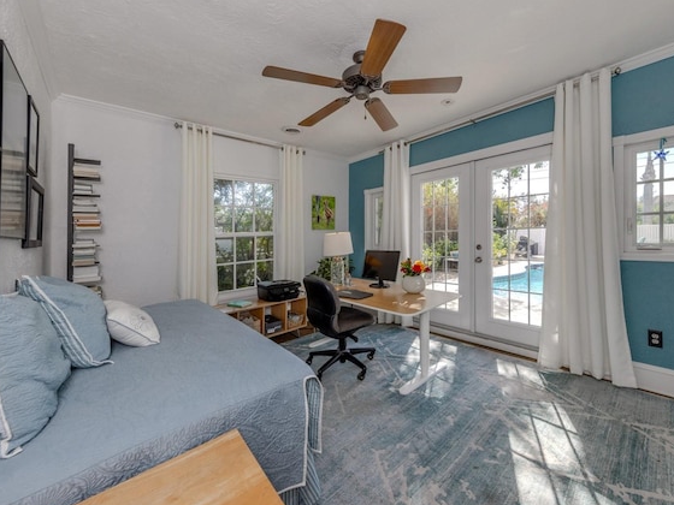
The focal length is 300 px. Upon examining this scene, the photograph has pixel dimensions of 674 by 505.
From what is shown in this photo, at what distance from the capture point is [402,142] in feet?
12.2

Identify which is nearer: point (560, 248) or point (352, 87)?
point (352, 87)

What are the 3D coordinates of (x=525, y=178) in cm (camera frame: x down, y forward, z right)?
(-72, 279, 184)

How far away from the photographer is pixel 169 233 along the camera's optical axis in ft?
10.6

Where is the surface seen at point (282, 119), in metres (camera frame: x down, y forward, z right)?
(-1.41, 3.17, -0.57)

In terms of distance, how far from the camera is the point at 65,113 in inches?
107

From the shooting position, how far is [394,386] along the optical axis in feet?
7.68

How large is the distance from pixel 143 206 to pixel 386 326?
3.03 metres

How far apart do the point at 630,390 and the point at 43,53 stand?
15.5 feet

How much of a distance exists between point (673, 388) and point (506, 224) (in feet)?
5.61

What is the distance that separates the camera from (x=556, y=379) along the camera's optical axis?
91.0 inches

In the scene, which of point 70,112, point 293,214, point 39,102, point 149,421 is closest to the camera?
point 149,421

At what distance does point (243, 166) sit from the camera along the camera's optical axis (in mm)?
3683

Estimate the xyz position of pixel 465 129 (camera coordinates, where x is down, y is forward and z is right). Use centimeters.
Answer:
(-136, 319, 142)

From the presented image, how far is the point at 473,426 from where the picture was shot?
1.83 meters

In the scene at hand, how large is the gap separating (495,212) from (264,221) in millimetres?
2757

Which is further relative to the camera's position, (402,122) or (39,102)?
(402,122)

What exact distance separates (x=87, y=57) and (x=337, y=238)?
7.67 feet

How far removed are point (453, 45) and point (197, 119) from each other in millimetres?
2569

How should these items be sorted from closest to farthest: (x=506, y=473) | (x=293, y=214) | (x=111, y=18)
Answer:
(x=506, y=473) < (x=111, y=18) < (x=293, y=214)

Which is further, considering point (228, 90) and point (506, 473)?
point (228, 90)

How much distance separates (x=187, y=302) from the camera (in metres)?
2.53

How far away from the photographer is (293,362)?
4.38ft
